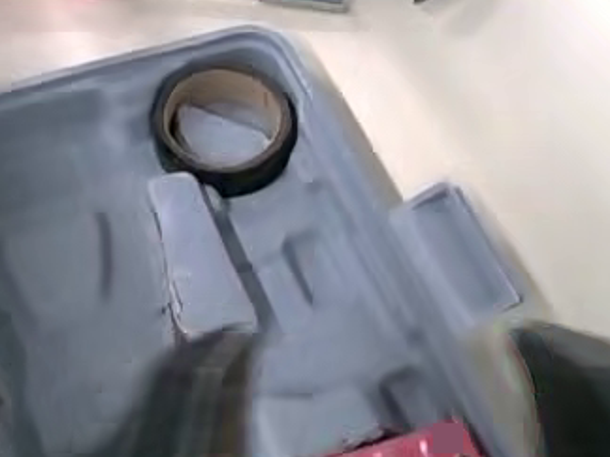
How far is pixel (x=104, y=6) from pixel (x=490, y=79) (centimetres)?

13.6 cm

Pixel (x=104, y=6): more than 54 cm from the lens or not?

no

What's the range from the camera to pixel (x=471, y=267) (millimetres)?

199 mm

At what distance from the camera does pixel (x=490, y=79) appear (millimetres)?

259 mm

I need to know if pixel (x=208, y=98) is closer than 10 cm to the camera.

no

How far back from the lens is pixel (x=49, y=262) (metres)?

0.204 m

